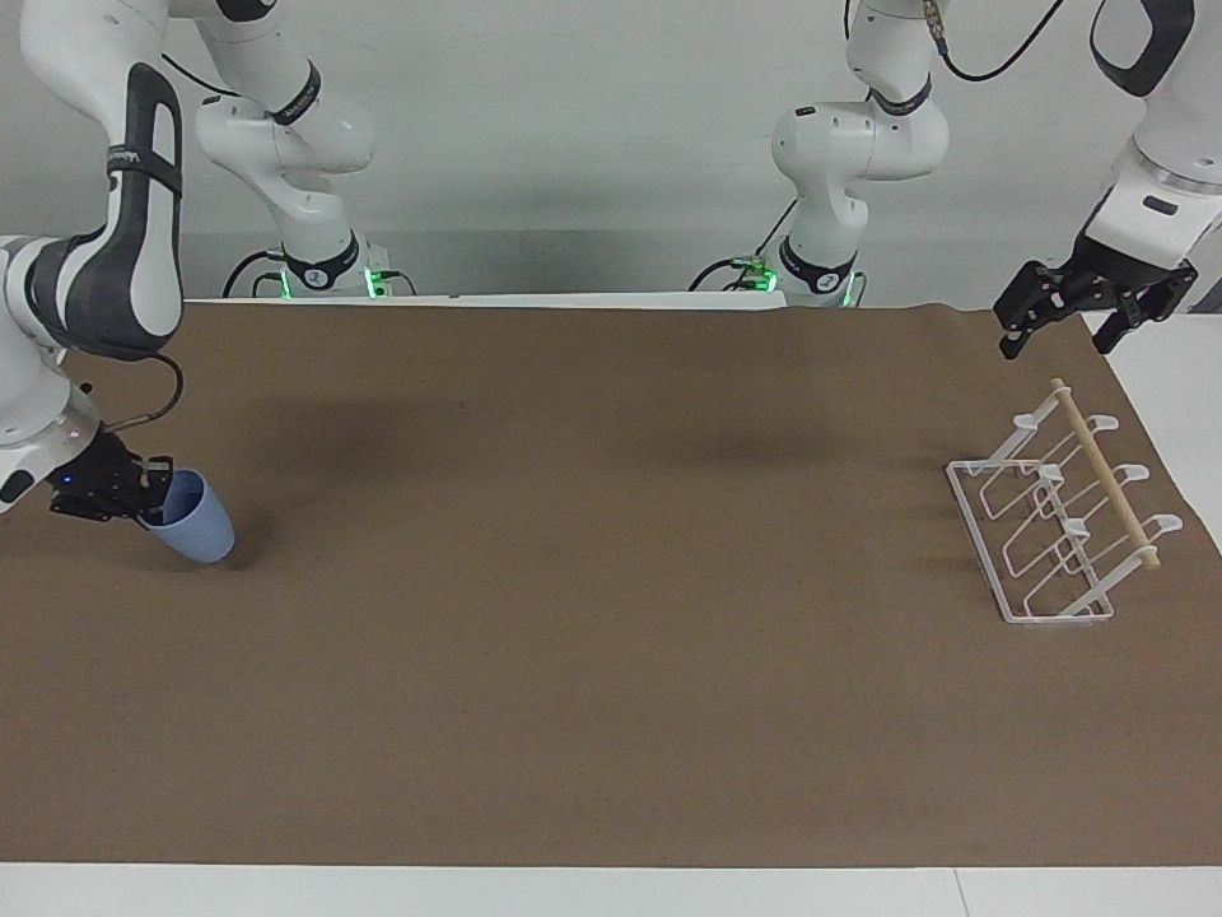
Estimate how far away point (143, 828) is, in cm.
79.6
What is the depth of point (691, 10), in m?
1.483
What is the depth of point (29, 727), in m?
0.850
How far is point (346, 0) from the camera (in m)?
1.449
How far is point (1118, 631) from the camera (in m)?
0.943
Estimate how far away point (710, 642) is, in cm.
92.3
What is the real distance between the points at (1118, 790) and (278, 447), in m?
1.077
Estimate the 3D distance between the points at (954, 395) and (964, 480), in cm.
15.9
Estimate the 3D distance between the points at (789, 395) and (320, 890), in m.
0.856
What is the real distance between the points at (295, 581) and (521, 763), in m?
0.354
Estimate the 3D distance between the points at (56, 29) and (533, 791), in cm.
83.1
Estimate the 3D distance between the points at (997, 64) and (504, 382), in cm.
125.7
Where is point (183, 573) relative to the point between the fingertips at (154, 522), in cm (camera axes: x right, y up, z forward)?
-0.2, -6.9, 7.4
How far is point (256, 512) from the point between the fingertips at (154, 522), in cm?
14.3
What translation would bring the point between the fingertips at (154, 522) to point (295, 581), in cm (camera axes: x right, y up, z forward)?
13.7, -7.8, 7.1
